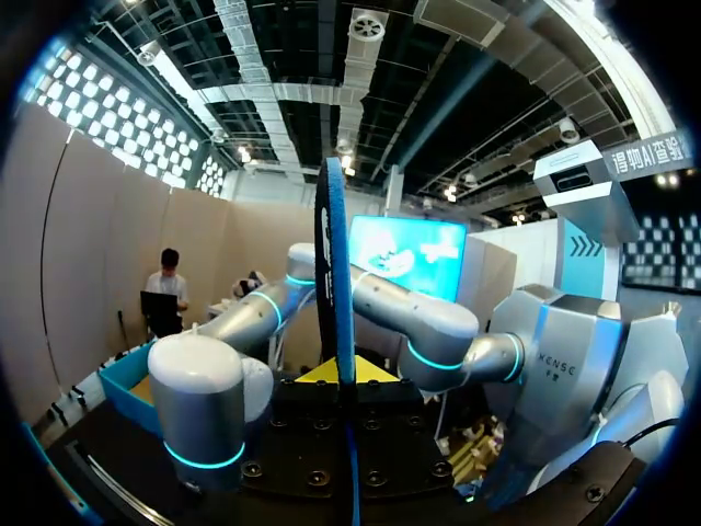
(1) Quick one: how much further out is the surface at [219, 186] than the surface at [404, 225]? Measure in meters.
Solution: 4.58 m farther.
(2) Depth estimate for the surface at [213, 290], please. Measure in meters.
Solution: Somewhere near 2.50 m.
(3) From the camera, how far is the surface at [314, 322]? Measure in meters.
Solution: Its depth is about 2.46 m.
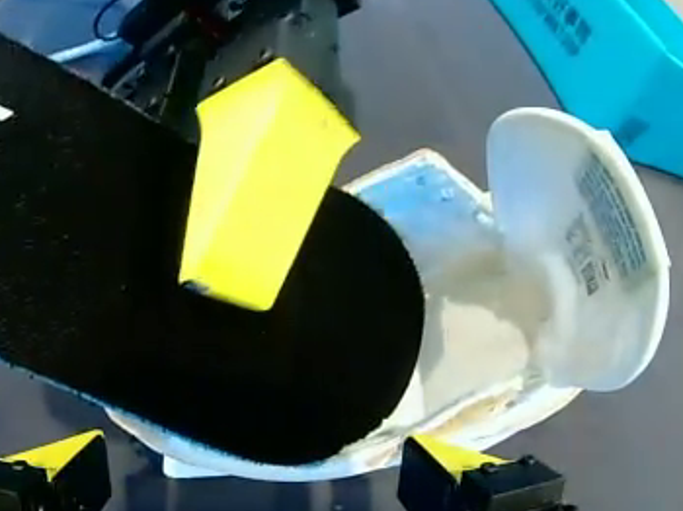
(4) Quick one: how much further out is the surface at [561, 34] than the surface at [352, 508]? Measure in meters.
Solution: 0.16 m farther.
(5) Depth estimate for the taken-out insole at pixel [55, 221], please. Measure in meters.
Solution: Somewhere near 0.05 m.
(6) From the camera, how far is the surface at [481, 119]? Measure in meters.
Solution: Its depth is about 0.33 m.
